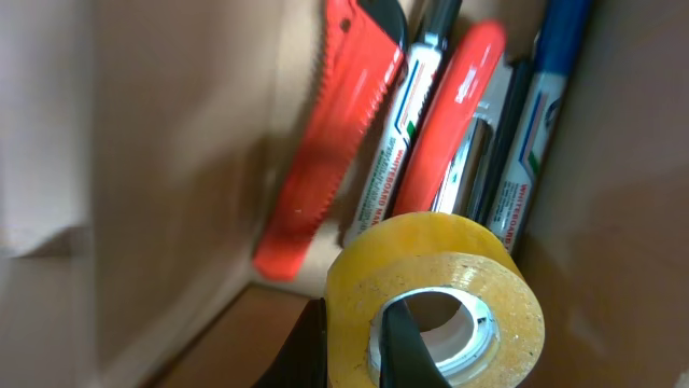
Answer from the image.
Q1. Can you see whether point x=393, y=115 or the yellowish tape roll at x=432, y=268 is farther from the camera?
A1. Point x=393, y=115.

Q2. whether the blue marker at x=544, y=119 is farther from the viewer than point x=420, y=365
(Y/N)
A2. Y.

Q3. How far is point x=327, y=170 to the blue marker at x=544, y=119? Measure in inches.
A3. 4 in.

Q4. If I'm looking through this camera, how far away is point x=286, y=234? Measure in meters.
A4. 0.17 m.

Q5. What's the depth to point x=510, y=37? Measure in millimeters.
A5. 147 mm.

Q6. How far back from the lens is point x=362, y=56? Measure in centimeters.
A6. 15 cm.

